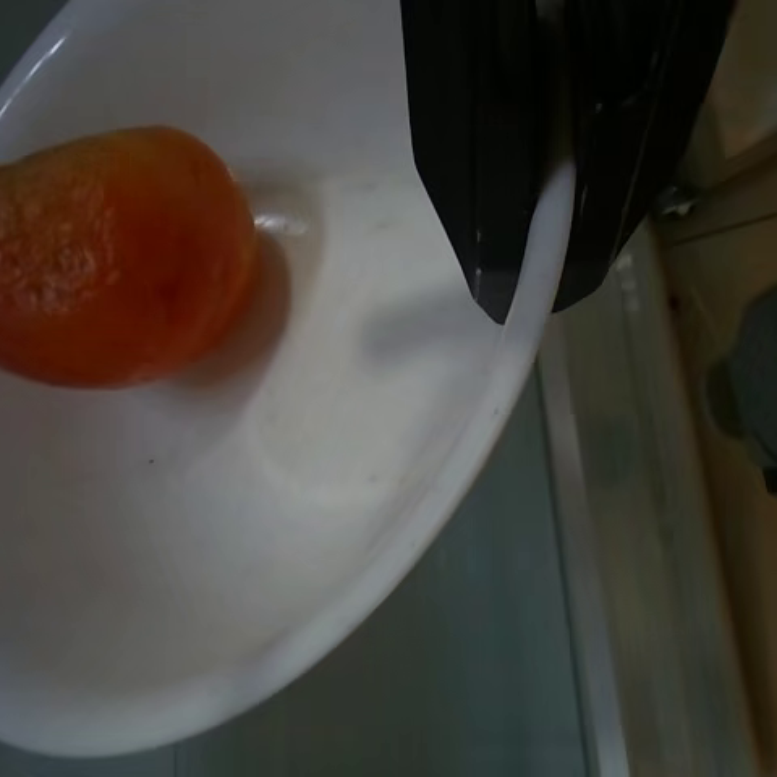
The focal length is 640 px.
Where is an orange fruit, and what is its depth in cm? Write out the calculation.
Position in the image: (94, 258)
Edge pixels: (103, 135), (103, 386)
Apparent size = 386 − 135 = 251 px
True size ≈ 4.9 cm
Depth = focal length × true size ÷ apparent size = 640 × 4.9 ÷ 251 = 12.5 cm
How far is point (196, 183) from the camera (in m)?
0.131
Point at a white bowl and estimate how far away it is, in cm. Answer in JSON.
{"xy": [272, 534], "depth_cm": 13.2}
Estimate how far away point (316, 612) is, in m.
0.080
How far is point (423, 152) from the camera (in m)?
0.072
